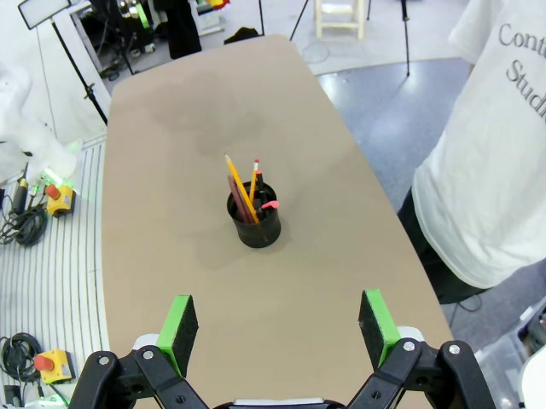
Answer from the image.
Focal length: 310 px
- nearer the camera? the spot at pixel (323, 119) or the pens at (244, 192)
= pens at (244, 192)
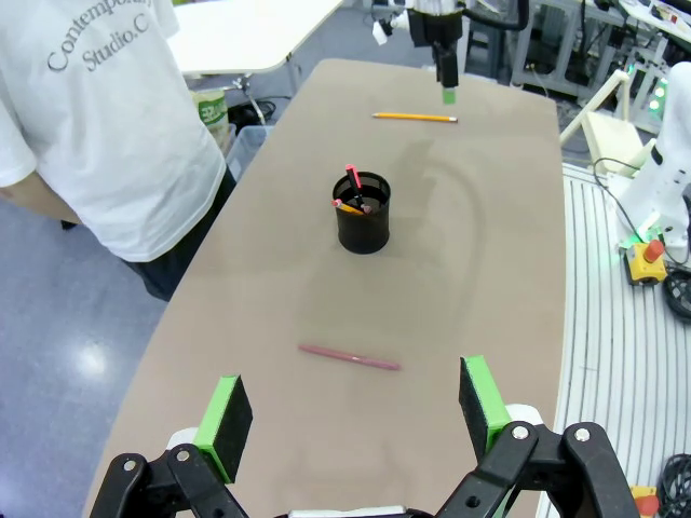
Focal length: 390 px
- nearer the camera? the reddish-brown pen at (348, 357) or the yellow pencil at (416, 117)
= reddish-brown pen
